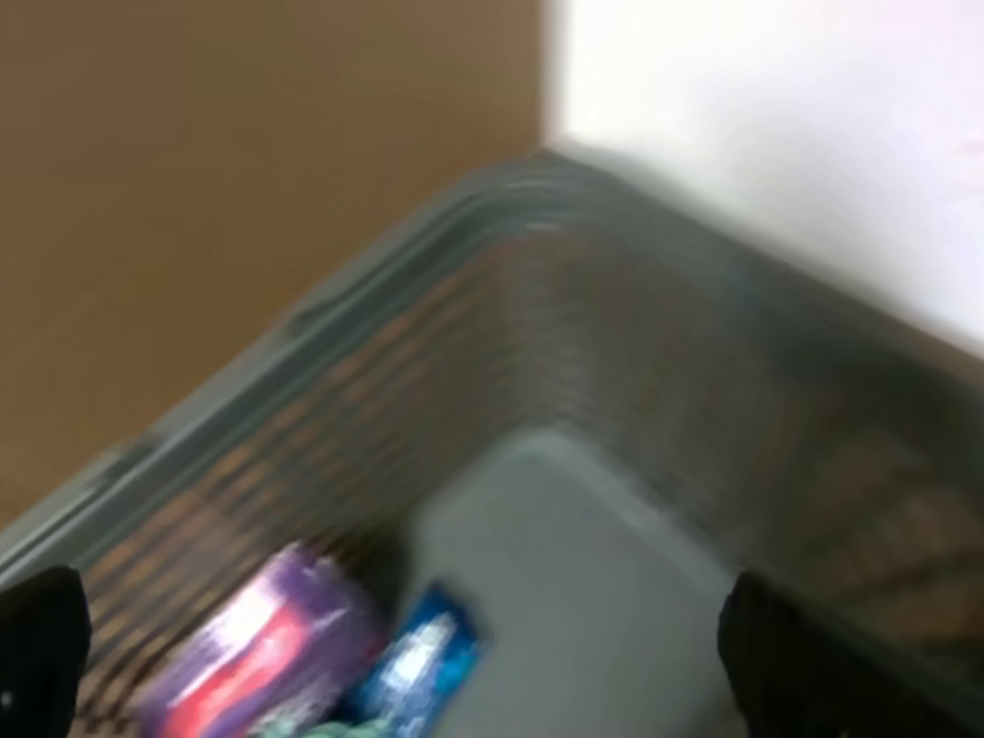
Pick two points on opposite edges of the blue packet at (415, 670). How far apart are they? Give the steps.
Actual size ≈ 5.3 cm
Edges: (386, 648), (450, 696)
Apparent size = √((450 - 386)² + (696 - 648)²) = 80 px
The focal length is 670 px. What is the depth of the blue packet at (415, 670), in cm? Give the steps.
Distance from the camera = focal length · actual size / apparent size = 670 · 5.3 / 80 = 44.4 cm
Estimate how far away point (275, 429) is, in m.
0.351
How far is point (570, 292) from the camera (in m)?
0.403
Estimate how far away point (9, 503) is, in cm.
43.9
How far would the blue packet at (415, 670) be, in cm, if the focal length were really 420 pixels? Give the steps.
Distance from the camera = focal length · actual size / apparent size = 420 · 5.3 / 80 = 27.8 cm
